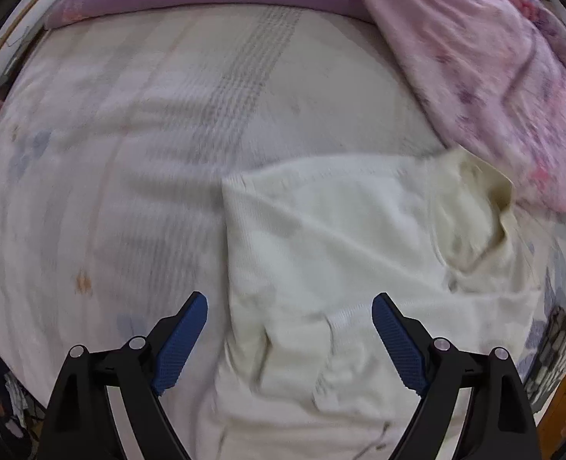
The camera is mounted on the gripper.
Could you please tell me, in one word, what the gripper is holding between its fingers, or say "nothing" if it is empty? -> Nothing
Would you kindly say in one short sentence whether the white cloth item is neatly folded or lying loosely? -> The white cloth item is lying loosely and rumpled.
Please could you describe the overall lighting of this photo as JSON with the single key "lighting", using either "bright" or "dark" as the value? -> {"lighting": "bright"}
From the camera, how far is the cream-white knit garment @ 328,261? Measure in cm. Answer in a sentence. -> From the viewpoint of this photo, the cream-white knit garment @ 328,261 is 21.5 cm away.
